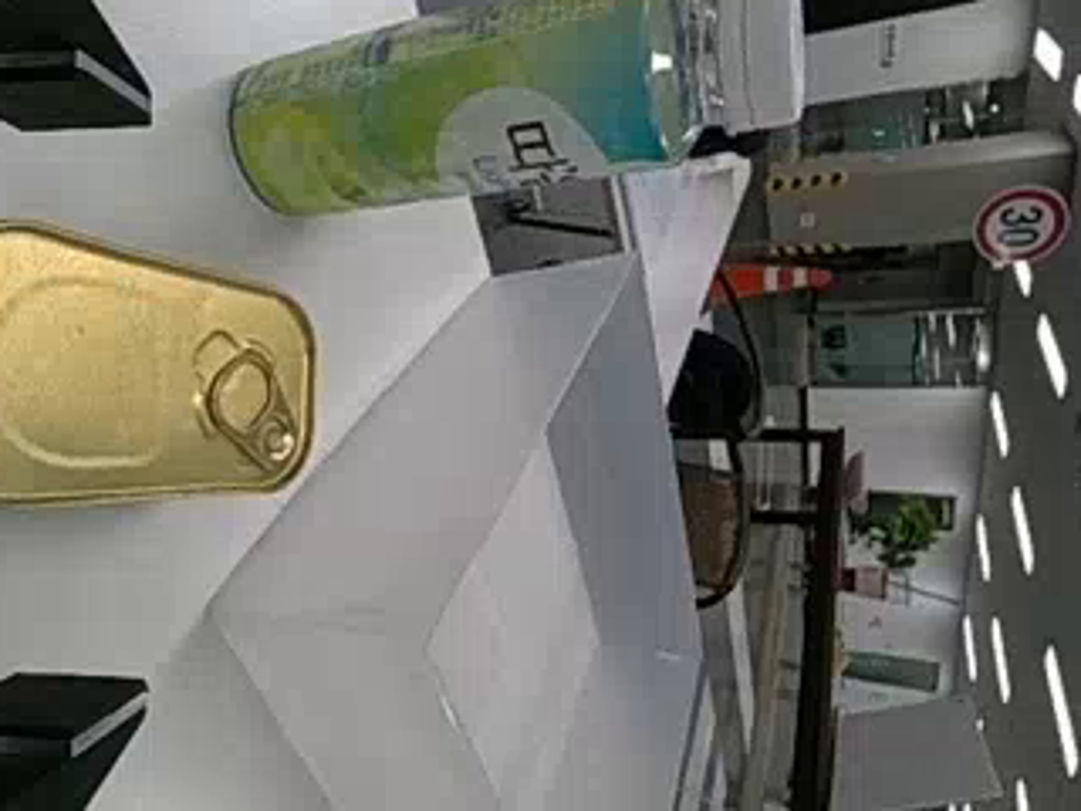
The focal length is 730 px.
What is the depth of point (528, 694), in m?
0.47
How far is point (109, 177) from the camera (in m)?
0.21
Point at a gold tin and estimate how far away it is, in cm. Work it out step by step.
Location: (106, 370)
Endpoints: (108, 248), (108, 501)
Span in the image = 501 - 248 = 253 px
Real span ≈ 5.5 cm
Depth = focal length · real span / span in the image = 730 · 5.5 / 253 = 15.9 cm
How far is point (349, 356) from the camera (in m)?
0.31
